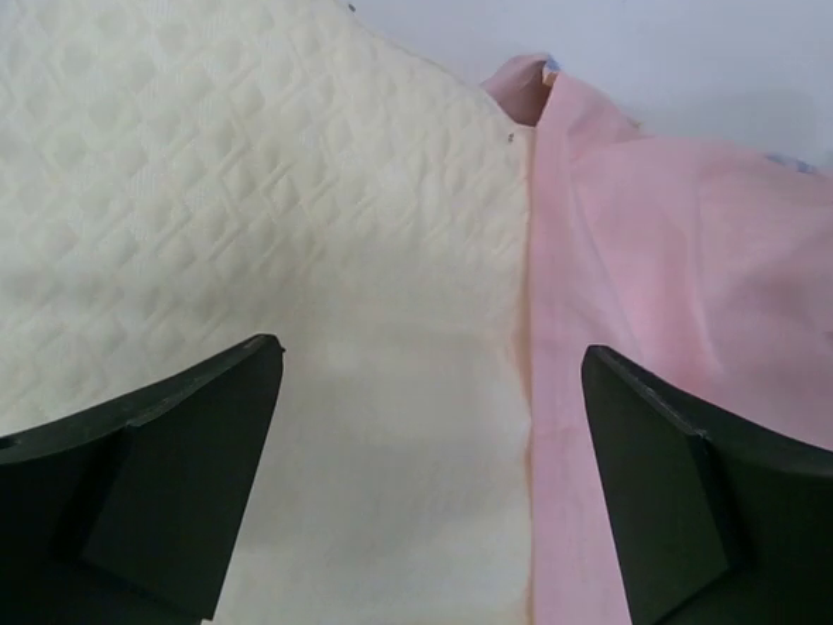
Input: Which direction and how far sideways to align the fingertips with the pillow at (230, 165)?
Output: left: 69mm
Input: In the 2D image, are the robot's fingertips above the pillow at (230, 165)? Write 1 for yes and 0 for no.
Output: 0
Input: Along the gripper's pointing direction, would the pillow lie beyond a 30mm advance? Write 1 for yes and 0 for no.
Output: 1
